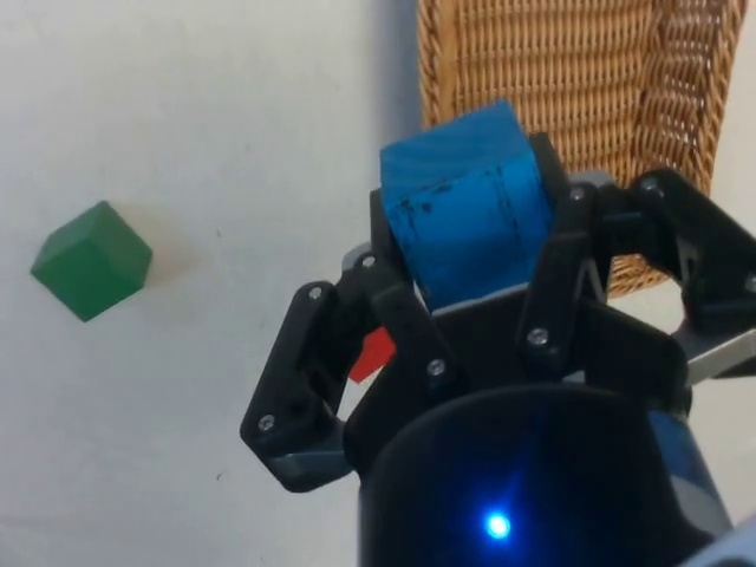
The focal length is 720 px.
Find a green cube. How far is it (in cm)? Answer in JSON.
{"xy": [92, 262], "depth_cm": 46.2}
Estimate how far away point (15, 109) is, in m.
0.453
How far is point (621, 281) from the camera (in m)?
0.508
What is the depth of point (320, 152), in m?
0.491
